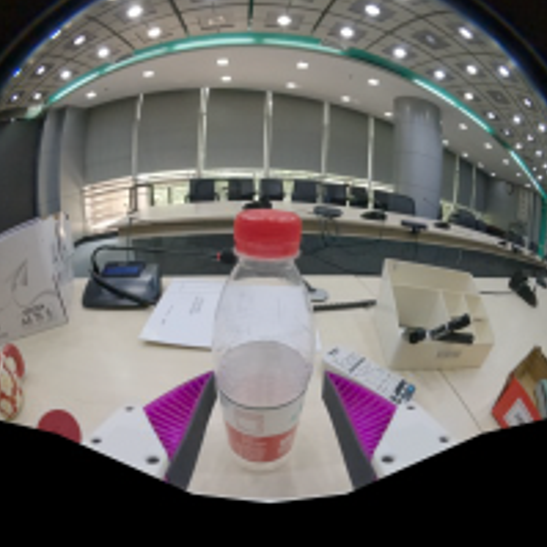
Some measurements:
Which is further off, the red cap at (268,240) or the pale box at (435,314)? The pale box.
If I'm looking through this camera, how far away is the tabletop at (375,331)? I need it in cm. I'd estimate 40.8 cm.
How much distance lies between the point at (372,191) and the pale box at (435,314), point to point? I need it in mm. It's about 5994 mm.
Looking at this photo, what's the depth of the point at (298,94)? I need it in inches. 167.5 in.
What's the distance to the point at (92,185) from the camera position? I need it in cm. That's 366.1 cm.
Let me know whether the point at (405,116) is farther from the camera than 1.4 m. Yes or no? Yes
